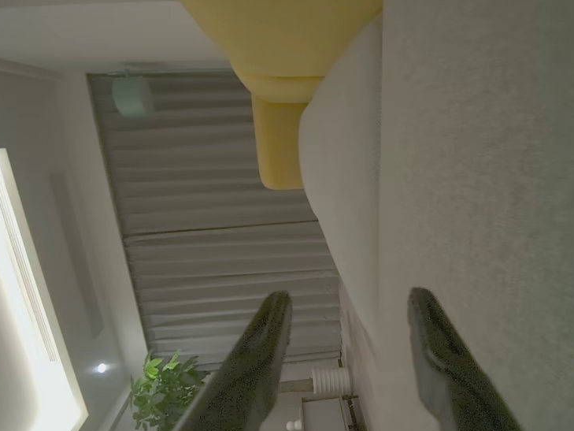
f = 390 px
the spot at pixel [285, 422] distance from lens (meters):
3.2
the spot at pixel [153, 387] farther than the spot at pixel [287, 146] by (meters):
0.5
the spot at pixel [286, 176] z distance from camera (meters):
3.0
straight-line distance the spot at pixel [153, 387] to the spot at pixel [78, 121] (meters):
2.4
d_depth(the spot at pixel [78, 121], the spot at pixel [189, 39]) (meters):
1.2
distance the spot at pixel [285, 422] to the spot at pixel [189, 39] (meters):
2.9
